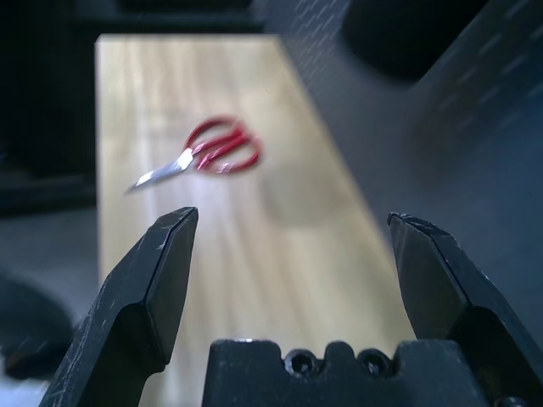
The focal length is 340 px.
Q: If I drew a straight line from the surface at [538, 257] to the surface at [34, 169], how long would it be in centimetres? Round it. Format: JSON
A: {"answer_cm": 113}
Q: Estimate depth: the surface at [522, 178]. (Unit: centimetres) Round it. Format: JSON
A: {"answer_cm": 22}
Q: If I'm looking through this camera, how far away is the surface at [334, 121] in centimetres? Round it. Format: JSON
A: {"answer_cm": 44}
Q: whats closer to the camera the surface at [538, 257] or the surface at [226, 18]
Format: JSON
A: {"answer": "surface at [538, 257]"}
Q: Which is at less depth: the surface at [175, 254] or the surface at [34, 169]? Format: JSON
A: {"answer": "surface at [175, 254]"}
